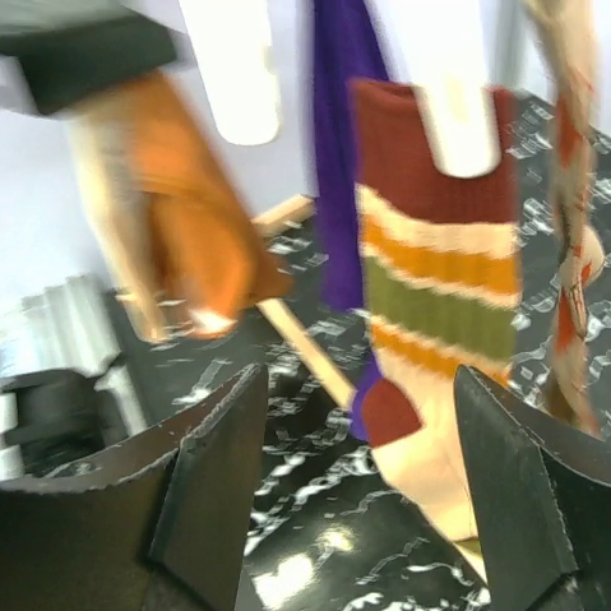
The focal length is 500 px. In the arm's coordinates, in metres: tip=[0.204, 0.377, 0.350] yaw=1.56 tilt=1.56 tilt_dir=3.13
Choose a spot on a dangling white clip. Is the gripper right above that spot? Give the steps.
Dangling white clip: pixel (447, 54)
Spot straight below the gripper: (410, 594)
Error right in the picture ≈ 0.034 m
Error up in the picture ≈ 0.080 m
Picture right, in the arm's axes = (cos(yaw), sin(yaw)) = (cos(1.56), sin(1.56)) = (0.011, 1.000)
Picture up, in the arm's axes = (-sin(yaw), cos(yaw)) = (-1.000, 0.011)
Move = error right × picture right + error up × picture up = 0.034 × (0.011, 1.000) + 0.080 × (-1.000, 0.011) = (-0.080, 0.035) m
Target = tip + move = (0.204, 0.377) + (-0.080, 0.035) = (0.124, 0.412) m
Length of the move = √((-0.080)² + 0.035²) = 0.087 m
Lined up (within 0.02 m)? 0.087 ≥ 0.02, so no
